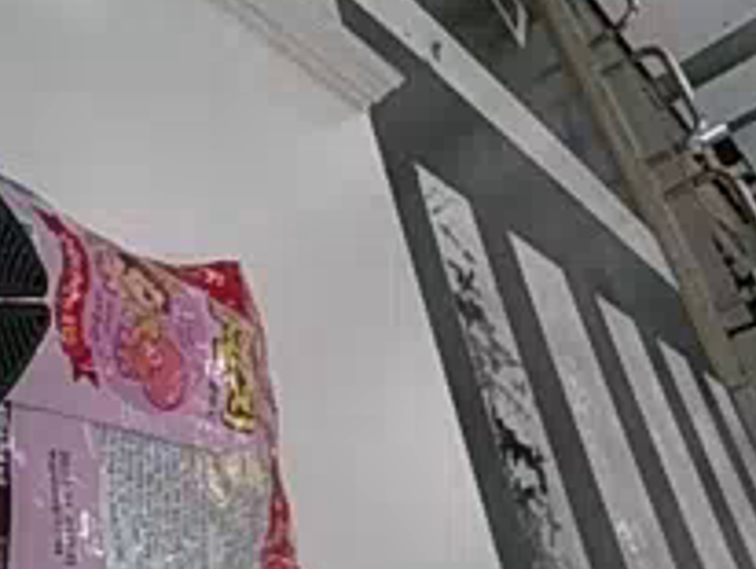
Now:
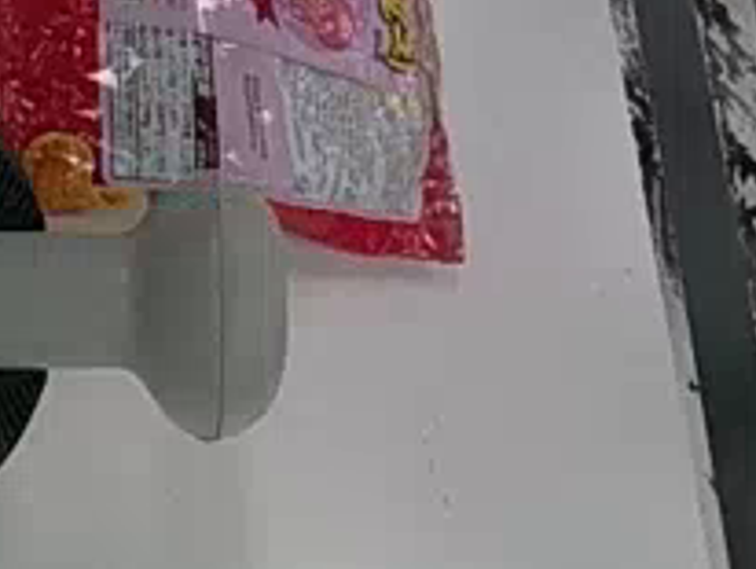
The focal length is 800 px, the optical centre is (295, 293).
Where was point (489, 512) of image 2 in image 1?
out of view
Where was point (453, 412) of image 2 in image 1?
out of view
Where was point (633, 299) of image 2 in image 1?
out of view
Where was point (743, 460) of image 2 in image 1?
out of view
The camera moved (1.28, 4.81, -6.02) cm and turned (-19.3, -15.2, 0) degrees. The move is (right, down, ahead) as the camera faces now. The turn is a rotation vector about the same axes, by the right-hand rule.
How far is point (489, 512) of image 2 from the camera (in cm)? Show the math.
Same point in image 1: out of view, so can't triangulate
Estimated depth ≈ 39.9 cm
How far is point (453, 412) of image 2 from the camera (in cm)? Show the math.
Same point in image 1: out of view, so can't triangulate
Estimated depth ≈ 39.9 cm
